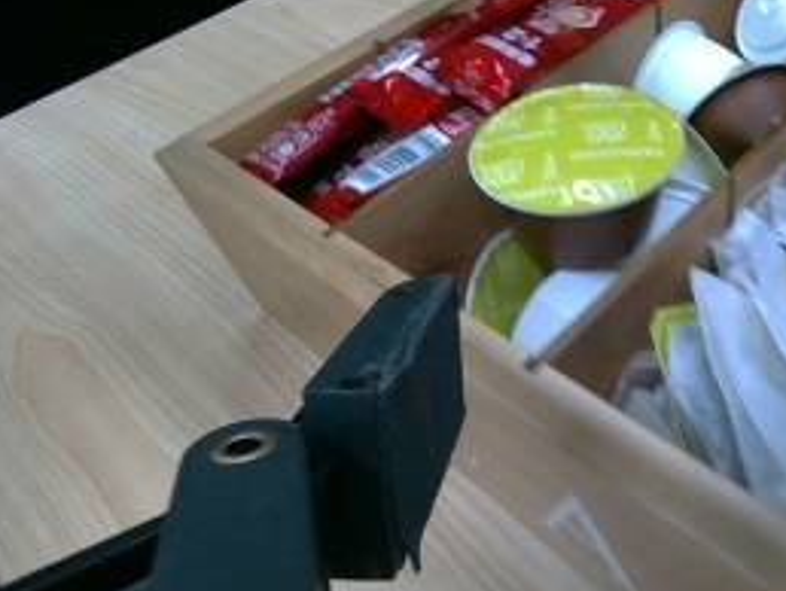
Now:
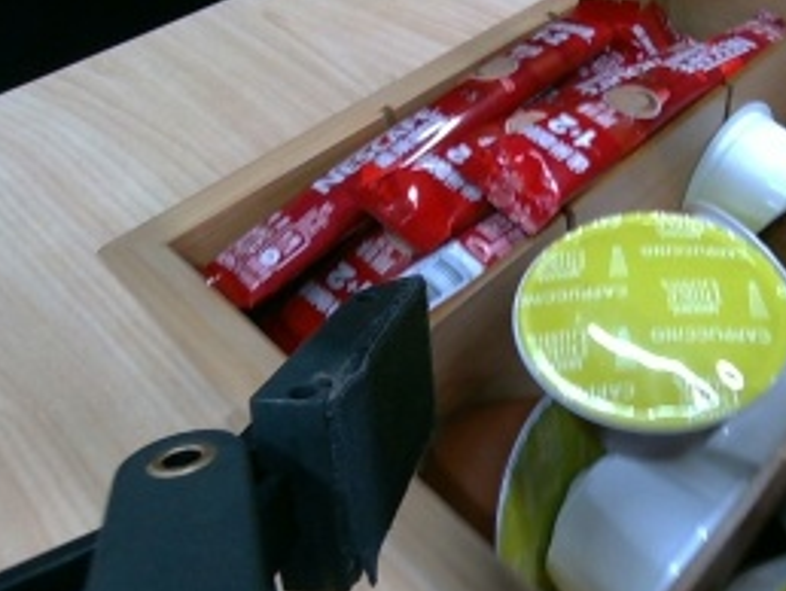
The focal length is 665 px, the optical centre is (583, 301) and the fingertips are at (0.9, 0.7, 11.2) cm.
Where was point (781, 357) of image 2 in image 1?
[671, 164]
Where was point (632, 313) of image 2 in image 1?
[557, 145]
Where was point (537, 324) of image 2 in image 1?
[486, 158]
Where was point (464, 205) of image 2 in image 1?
[437, 99]
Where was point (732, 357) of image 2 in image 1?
[632, 166]
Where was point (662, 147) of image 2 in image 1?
[599, 50]
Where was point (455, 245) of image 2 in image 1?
[430, 126]
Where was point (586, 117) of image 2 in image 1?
[533, 28]
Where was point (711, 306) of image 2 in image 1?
[619, 136]
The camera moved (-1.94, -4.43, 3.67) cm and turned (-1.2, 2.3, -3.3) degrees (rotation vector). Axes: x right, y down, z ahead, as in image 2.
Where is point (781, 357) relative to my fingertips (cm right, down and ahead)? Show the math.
Match in image 1: (671, 164)
Lens distortion: small
Without the rotation = (671, 164) rotated by (1.2, -2.3, 3.3) degrees = (652, 155)
Parallax in y = 155 - 357 = -202 px
Pixels from centre = 155 - 301 = -146 px
Depth = (focal length × move down - pixels from centre × move ahead) / parallax = (665 × (-4.43) - (-146) × 3.67) / (-202) = (-2945.95 - (-535.82)) / (-202) = -2410.13 / (-202) = 11.9 cm
Right of the camera = (x - centre x) × depth / focal length = (781 - 583) × 11.9 / 665 = 3.5 cm
Down from the camera = (y - centre y) × depth / focal length = (357 - 301) × 11.9 / 665 = 1.0 cm
Offset = (right, down, depth) - fingertips = (3.5, 1.0, 11.9) - (0.9, 0.7, 11.2) = (2.6, 0.3, 0.7) cm
Would the fingertips close on that exact spot? maybe
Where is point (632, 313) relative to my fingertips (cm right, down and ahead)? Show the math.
Match in image 1: (557, 145)
Lens distortion: small
Without the rotation = (557, 145) rotated by (1.2, -2.3, 3.3) degrees = (540, 128)
Parallax in y = 128 - 313 = -185 px
Pixels from centre = 128 - 301 = -173 px
Depth = (focal length × move down - pixels from centre × move ahead) / parallax = (665 × (-4.43) - (-173) × 3.67) / (-185) = (-2945.95 - (-634.91)) / (-185) = -2311.04 / (-185) = 12.5 cm
Right of the camera = (x - centre x) × depth / focal length = (632 - 583) × 12.5 / 665 = 0.9 cm
Down from the camera = (y - centre y) × depth / focal length = (313 - 301) × 12.5 / 665 = 0.2 cm
Offset = (right, down, depth) - fingertips = (0.9, 0.2, 12.5) - (0.9, 0.7, 11.2) = (0.0, -0.5, 1.3) cm
Would the fingertips close on that exact spot? maybe
